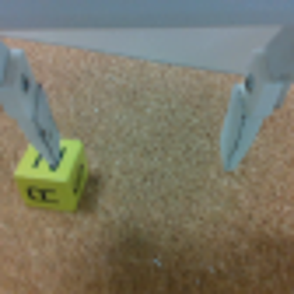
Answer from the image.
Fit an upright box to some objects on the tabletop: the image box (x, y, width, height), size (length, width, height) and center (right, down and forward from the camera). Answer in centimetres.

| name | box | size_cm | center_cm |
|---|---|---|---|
| yellow letter cube | [14, 140, 74, 70] | [3.6, 3.4, 3.5] | [-6.1, 2.0, 24.6] |

